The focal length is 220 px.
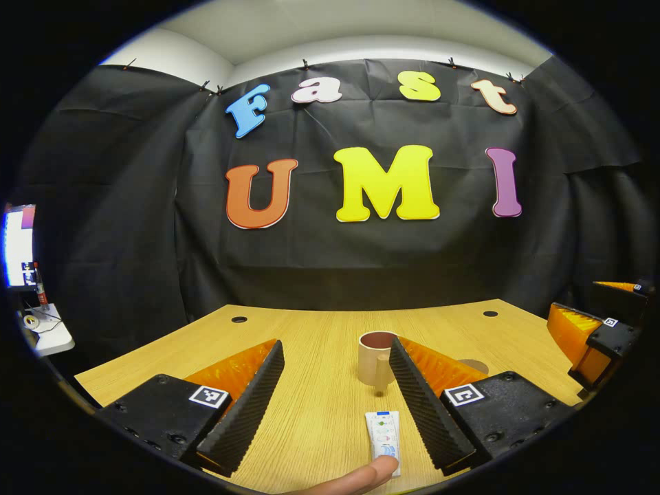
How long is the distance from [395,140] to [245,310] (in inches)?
33.83

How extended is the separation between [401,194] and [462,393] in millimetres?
699

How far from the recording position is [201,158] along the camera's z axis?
2.375 feet

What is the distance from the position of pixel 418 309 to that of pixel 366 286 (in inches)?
7.91

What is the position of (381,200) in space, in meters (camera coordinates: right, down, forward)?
(0.168, -0.175, 0.687)

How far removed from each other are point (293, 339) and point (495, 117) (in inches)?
47.04

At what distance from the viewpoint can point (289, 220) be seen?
0.732 meters

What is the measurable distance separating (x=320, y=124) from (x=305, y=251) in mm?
551

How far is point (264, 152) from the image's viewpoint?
0.749 metres

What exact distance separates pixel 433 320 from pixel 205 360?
23.86 inches

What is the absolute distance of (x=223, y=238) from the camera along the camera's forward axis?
2.452 ft

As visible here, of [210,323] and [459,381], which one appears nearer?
[459,381]

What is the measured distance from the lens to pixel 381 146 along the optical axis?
0.683 metres

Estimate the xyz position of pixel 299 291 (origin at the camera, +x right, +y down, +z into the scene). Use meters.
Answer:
(-0.107, 0.173, 0.741)

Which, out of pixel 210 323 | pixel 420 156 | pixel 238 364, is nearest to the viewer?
pixel 238 364

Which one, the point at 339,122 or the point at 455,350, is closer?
the point at 455,350

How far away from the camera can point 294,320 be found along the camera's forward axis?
634mm

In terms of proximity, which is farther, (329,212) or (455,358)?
(329,212)

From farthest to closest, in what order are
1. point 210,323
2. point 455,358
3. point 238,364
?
1. point 210,323
2. point 455,358
3. point 238,364

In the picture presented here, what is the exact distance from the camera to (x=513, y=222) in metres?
0.577

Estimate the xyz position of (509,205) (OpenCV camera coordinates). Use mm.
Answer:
(629, -178, 574)

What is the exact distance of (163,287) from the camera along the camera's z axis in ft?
2.101

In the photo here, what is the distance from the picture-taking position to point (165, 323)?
2.025 ft
